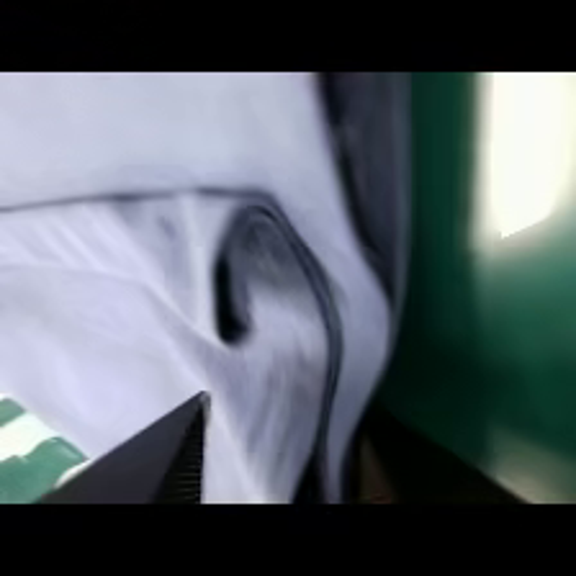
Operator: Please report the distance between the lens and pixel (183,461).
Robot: Approx. 13.4 cm.
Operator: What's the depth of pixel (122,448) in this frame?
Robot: Approx. 12.6 cm.
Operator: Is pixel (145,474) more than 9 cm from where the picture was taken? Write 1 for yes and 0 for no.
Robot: 1
